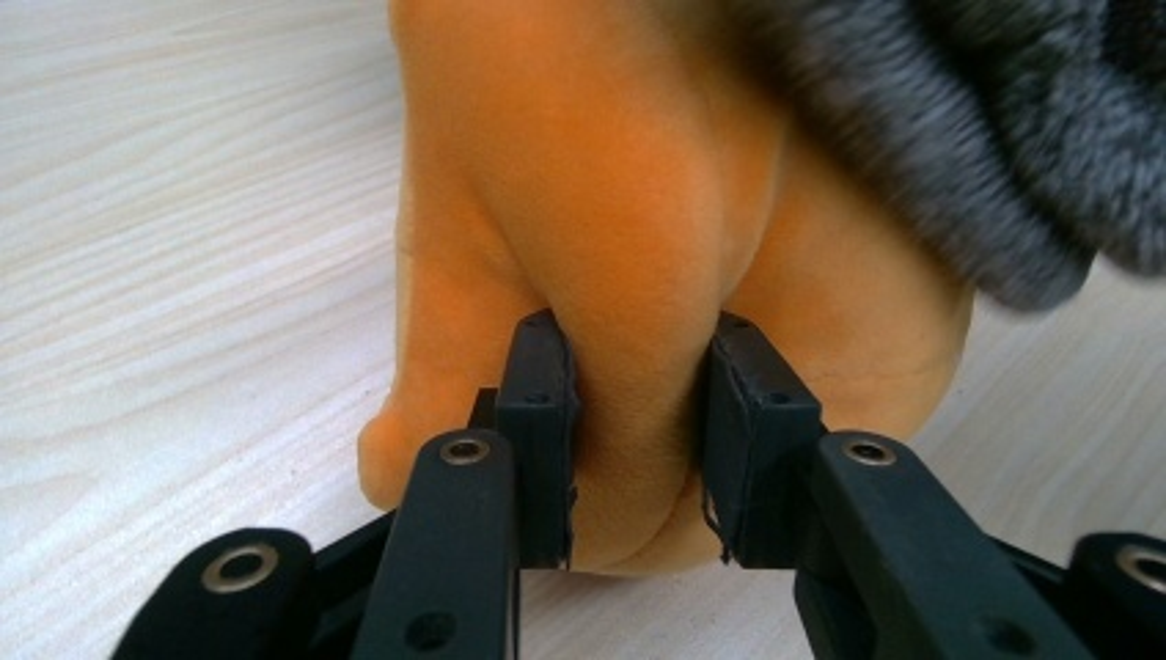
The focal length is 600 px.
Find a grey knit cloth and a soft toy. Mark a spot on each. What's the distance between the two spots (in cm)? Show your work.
Grey knit cloth: at (983, 103), depth ≈ 9.6 cm
Soft toy: at (628, 199), depth ≈ 9.7 cm
Difference in the image plane ≈ 5.9 cm
Depth difference = 9.7 − 9.6 = 0.1 cm
Total distance = √(difference in the image plane² + depth difference²) = √(5.9² + 0.1²) = 5.9 cm
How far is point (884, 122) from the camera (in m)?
0.10
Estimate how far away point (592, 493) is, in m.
0.10
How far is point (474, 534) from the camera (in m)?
0.06
